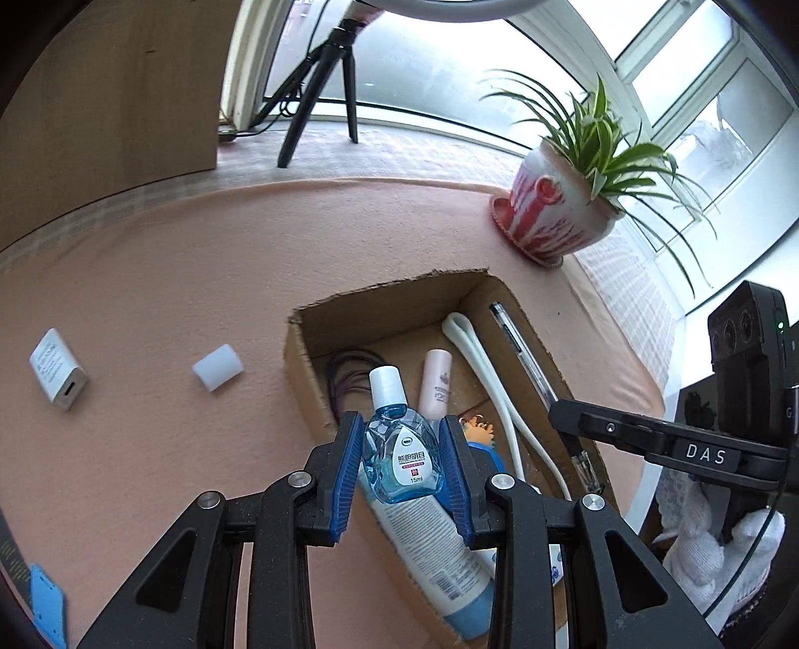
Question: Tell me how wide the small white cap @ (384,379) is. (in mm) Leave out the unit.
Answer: 13

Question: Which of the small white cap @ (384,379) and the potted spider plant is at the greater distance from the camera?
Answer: potted spider plant

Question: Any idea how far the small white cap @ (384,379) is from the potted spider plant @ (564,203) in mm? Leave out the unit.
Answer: 317

